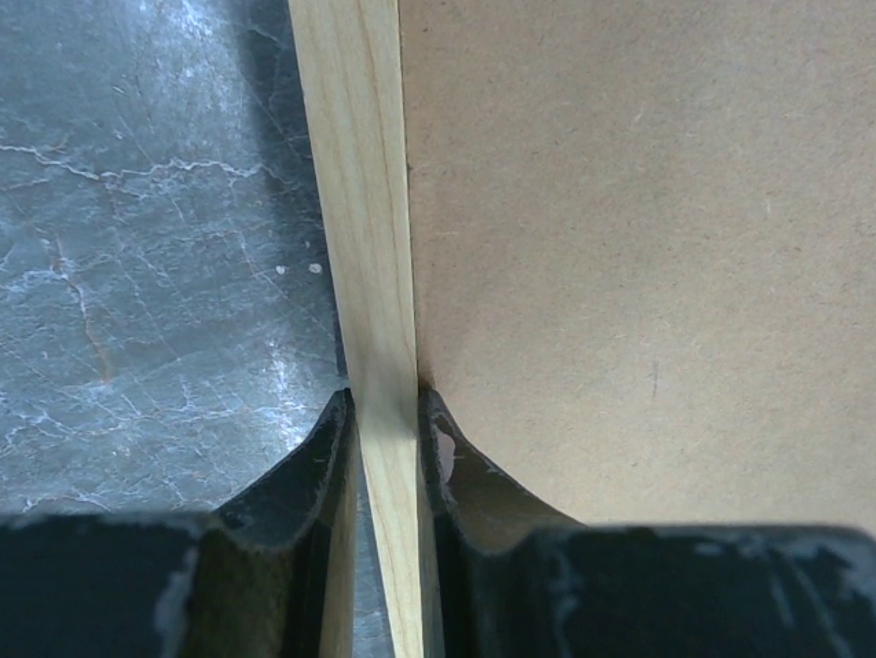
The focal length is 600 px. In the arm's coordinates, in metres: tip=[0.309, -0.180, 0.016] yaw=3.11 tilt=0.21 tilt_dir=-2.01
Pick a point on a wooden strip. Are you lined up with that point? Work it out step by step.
Wooden strip: pixel (380, 324)
Spot straight below the gripper: (388, 403)
Error right in the picture ≈ -0.001 m
Error up in the picture ≈ 0.028 m
Picture right, in the arm's axes = (cos(yaw), sin(yaw)) = (cos(3.11), sin(3.11)) = (-1.000, 0.032)
Picture up, in the arm's axes = (-sin(yaw), cos(yaw)) = (-0.032, -1.000)
Move = error right * picture right + error up * picture up = -0.001 * (-1.000, 0.032) + 0.028 * (-0.032, -1.000) = (0.000, -0.028) m
Goal = tip + move = (0.309, -0.180) + (0.000, -0.028) = (0.309, -0.208) m
Length of the move = sqrt(0.000^2 + (-0.028)^2) = 0.028 m
Lined up (within 0.02 m)? 0.028 >= 0.02, so no
